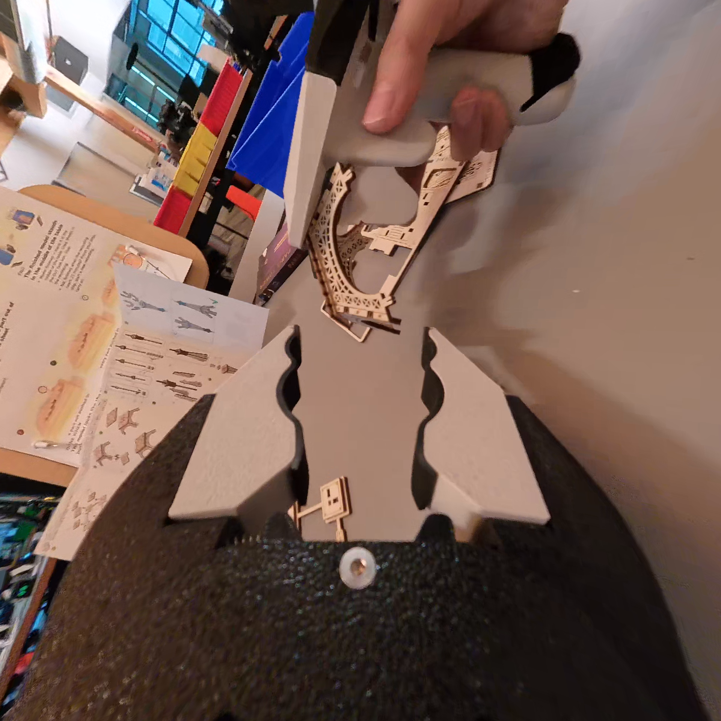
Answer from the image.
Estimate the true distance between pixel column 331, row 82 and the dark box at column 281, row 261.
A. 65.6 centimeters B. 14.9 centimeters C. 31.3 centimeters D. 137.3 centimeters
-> C
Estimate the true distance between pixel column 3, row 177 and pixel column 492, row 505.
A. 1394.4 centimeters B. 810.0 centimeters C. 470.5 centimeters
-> B
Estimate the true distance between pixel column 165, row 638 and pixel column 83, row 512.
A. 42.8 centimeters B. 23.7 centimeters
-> A
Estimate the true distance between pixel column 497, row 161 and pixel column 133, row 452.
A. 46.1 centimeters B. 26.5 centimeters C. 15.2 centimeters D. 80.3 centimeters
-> A
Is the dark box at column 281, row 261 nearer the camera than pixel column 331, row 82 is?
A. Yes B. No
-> B
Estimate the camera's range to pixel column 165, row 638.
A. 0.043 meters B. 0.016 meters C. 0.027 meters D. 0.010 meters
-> A
